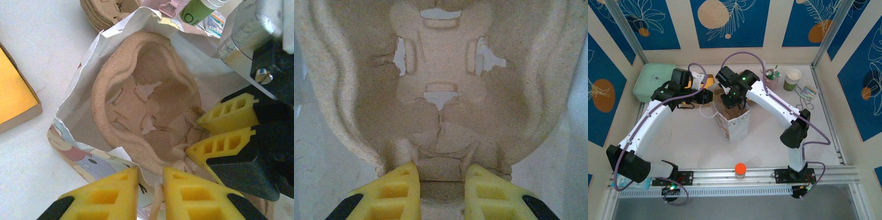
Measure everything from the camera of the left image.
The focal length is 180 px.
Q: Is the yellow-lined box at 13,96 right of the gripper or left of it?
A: left
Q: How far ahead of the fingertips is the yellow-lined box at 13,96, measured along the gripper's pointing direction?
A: approx. 18.5 centimetres
